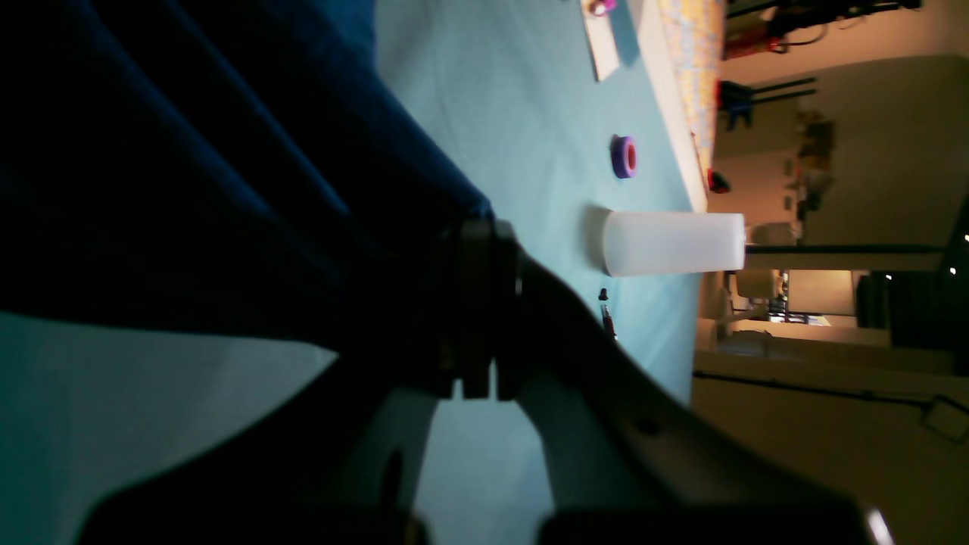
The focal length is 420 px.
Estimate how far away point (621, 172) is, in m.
0.502
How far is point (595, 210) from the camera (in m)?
0.458
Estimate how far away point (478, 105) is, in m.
0.275
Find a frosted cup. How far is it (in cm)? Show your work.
Location: (657, 243)
Endpoints: (674, 212), (674, 272)
Apparent span = 272 - 212 = 60 px
Actual span ≈ 6.5 cm
Depth = focal length * actual span / apparent span = 420 * 6.5 / 60 = 45.5 cm
